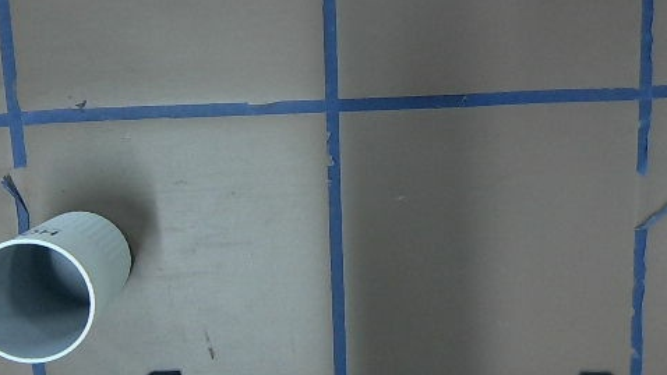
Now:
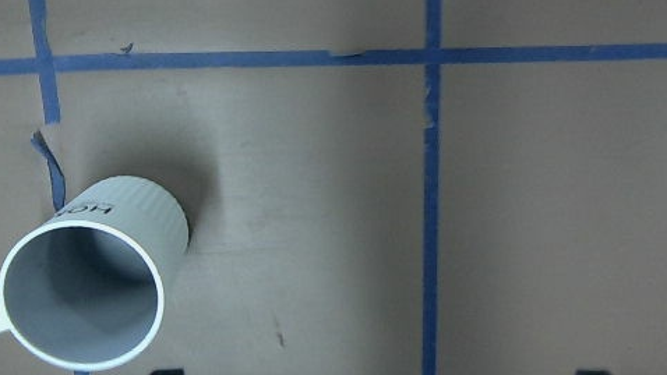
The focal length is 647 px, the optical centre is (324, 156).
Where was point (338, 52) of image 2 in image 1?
[255, 103]
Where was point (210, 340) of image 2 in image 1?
[151, 353]
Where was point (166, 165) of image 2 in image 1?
[113, 200]
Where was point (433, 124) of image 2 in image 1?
[334, 163]
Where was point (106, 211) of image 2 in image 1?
[53, 233]
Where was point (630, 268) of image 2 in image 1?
[511, 285]
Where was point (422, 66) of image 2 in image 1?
[323, 114]
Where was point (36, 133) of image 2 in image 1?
[6, 176]
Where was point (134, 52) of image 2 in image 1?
[87, 107]
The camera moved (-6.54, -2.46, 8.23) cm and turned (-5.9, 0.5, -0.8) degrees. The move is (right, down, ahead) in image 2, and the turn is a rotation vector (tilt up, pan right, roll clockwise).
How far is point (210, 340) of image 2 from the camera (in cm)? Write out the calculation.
In image 1: (151, 353)
Lens distortion: small
Corrected for the turn = (151, 353) rotated by (5.9, -0.5, 0.8) degrees = (147, 280)
Parallax in x = 147 − 210 = -63 px
Pixels from centre = 147 − 324 = -177 px
Depth = (focal length × move right − pixels from centre × move ahead) / parallax = (647 × (-6.54) − (-177) × 8.23) / (-63) = (-4231.38 − (-1456.71)) / (-63) = -2774.67 / (-63) = 44.0 cm
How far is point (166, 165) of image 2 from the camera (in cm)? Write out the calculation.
In image 1: (113, 200)
Lens distortion: small
Corrected for the turn = (113, 200) rotated by (5.9, -0.5, 0.8) degrees = (107, 130)
Parallax in x = 107 − 166 = -59 px
Pixels from centre = 107 − 324 = -217 px
Depth = (focal length × move right − pixels from centre × move ahead) / parallax = (647 × (-6.54) − (-217) × 8.23) / (-59) = (-4231.38 − (-1785.91)) / (-59) = -2445.47 / (-59) = 41.4 cm
